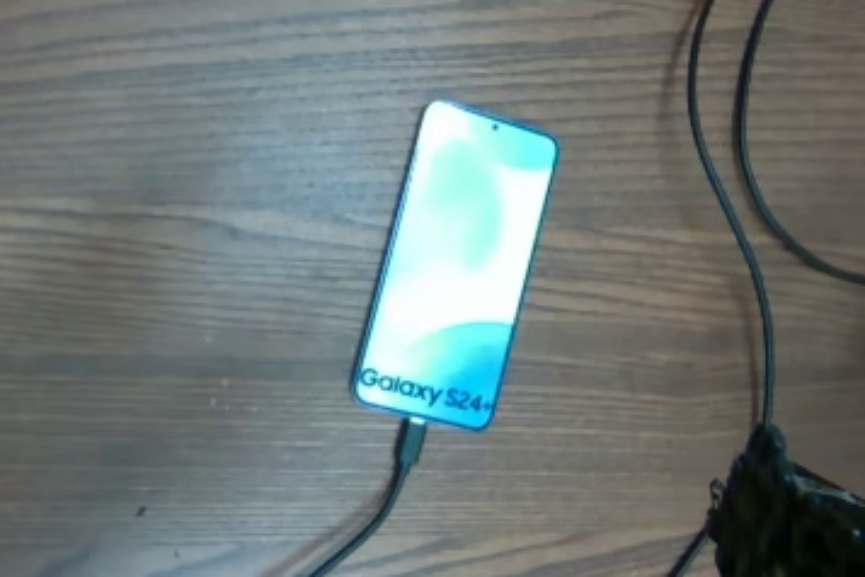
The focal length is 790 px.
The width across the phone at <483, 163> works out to 7cm.
